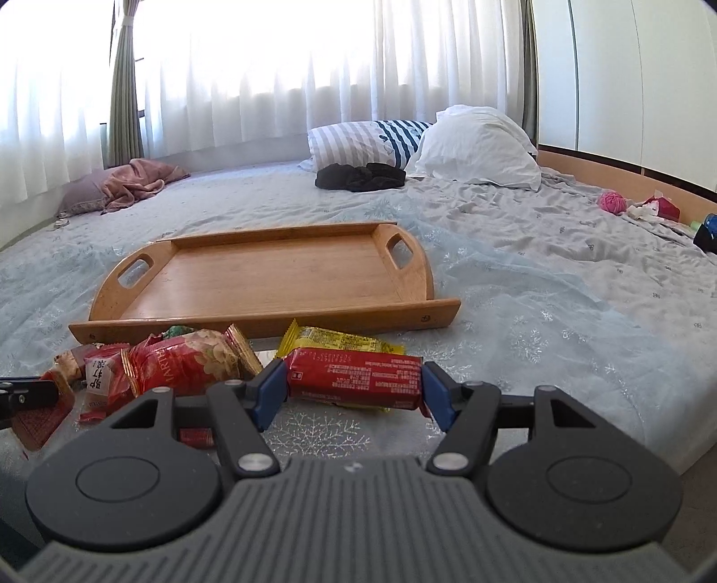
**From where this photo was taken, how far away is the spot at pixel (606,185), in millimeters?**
I'd say 1003 mm.

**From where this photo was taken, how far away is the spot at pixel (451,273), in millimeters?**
I'd say 355 mm.

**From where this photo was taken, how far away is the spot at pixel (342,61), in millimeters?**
I'd say 1439 mm.

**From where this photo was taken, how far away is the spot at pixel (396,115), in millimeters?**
I'd say 1597 mm.

